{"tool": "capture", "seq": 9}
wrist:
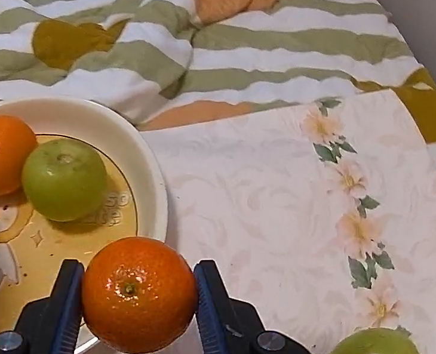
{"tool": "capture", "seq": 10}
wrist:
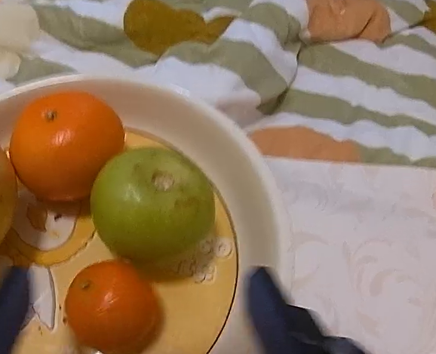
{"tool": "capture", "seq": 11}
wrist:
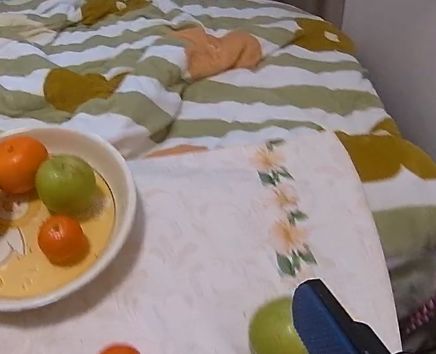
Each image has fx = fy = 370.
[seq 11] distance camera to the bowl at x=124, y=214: 11.2 inches
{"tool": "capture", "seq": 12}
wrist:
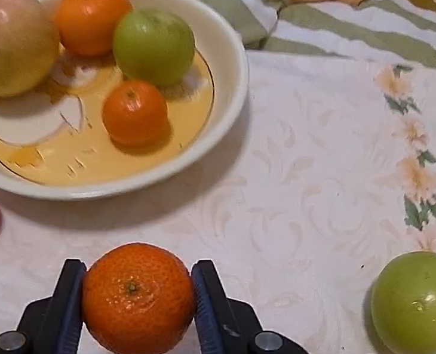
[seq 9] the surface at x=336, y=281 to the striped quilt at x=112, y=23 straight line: 24.5 inches
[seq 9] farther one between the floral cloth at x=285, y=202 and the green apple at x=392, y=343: the floral cloth
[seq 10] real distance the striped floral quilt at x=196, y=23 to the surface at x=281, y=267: 19.3 inches
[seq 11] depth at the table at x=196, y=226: 12.6 inches
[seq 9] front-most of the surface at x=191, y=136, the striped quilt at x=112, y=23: the surface at x=191, y=136
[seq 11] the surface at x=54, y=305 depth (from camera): 9.9 inches
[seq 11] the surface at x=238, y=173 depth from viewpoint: 14.8 inches
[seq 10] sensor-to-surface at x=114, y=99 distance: 7.8 inches
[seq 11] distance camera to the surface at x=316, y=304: 3.8 inches
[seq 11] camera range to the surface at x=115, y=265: 11.2 inches
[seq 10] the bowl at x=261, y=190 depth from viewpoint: 6.5 inches
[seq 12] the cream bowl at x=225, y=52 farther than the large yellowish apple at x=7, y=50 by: 2.4 inches
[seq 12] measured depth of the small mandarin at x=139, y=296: 3.8 inches
